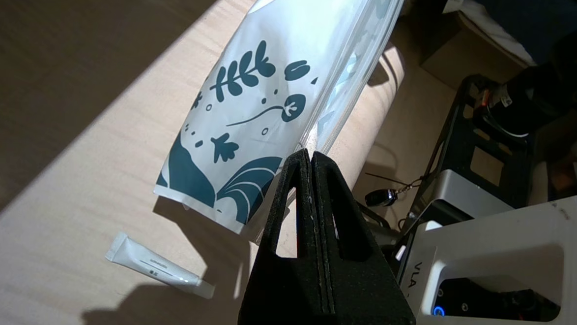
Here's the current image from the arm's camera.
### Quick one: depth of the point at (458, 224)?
364 mm

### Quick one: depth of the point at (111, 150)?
229 mm

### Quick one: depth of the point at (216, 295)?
219 mm

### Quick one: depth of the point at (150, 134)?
243 mm

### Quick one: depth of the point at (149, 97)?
253 mm

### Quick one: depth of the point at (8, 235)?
190 mm

